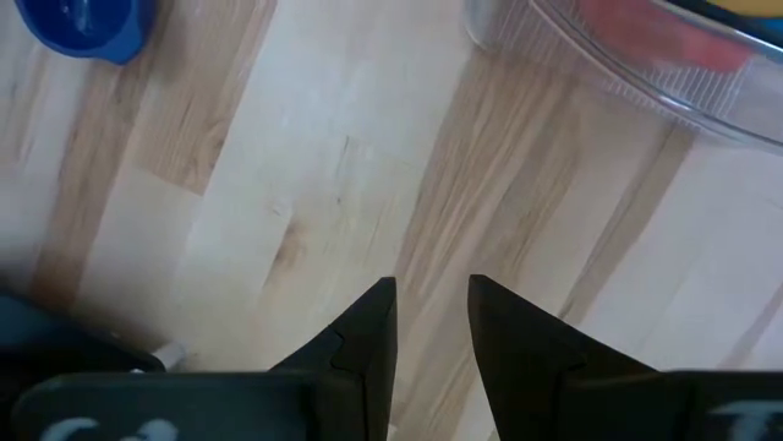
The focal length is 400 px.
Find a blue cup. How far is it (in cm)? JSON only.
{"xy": [88, 28], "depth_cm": 17.6}
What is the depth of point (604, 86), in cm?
17.2
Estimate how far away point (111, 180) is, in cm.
19.2
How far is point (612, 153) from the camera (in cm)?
17.5
